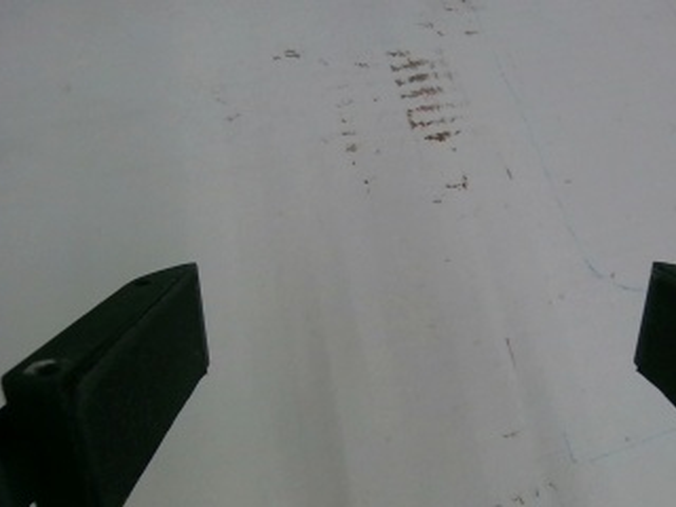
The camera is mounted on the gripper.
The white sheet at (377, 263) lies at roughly 0.238 m from the camera.
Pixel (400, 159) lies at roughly 0.262 m from the camera.
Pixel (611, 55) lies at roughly 0.316 m from the camera.
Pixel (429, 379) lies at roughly 0.218 m from the camera.
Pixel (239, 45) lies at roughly 0.281 m from the camera.
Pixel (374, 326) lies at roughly 0.225 m from the camera.
